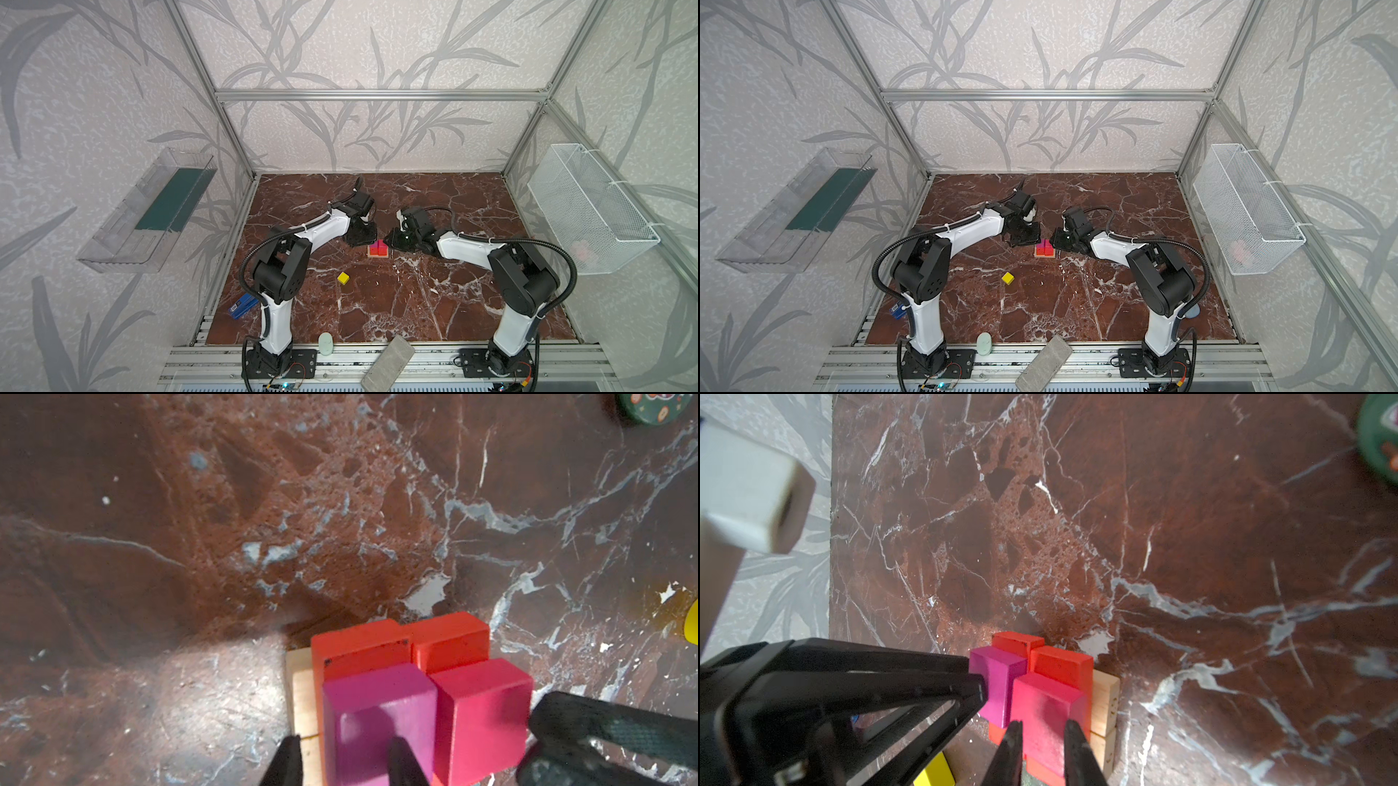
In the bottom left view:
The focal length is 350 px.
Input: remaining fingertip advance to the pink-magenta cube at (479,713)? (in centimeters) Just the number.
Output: 1
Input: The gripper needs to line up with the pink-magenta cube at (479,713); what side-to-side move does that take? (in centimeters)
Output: right: 4
